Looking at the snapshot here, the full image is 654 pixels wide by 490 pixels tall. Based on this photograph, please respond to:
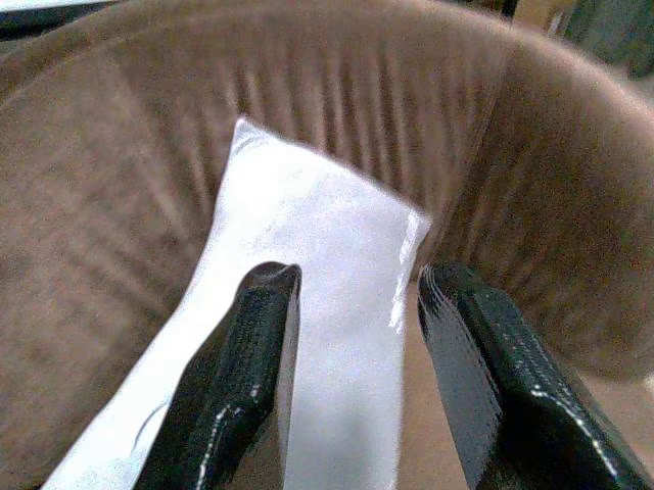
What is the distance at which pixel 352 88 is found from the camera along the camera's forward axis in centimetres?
50.4

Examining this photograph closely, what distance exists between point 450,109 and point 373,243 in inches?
8.03

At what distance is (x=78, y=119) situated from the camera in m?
0.406

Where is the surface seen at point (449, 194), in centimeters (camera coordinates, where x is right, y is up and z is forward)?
(15.9, 6.2, 53.9)

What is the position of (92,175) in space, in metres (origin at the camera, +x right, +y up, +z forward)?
(-0.232, 0.066, 0.409)

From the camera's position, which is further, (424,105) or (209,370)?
(424,105)

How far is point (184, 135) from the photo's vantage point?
46.5cm

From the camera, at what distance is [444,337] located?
8.2 centimetres

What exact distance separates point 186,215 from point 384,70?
29.6 cm

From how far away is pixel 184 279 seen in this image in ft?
1.639

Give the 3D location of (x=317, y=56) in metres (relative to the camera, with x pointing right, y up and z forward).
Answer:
(-0.011, 0.222, 0.495)

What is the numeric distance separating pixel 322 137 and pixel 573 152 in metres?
0.286

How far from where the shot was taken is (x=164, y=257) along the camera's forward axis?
475mm

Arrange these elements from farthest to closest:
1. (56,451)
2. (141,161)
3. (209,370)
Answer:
(141,161), (56,451), (209,370)

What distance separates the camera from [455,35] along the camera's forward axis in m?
0.508

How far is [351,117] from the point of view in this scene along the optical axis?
20.10 inches

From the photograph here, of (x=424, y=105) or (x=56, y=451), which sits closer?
(x=56, y=451)

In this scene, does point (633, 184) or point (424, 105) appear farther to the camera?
point (424, 105)

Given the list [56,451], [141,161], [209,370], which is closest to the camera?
[209,370]

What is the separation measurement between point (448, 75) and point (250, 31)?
9.51 inches

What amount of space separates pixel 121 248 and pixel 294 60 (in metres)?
0.290

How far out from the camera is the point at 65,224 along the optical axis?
388mm

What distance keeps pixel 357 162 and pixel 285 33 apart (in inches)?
6.87
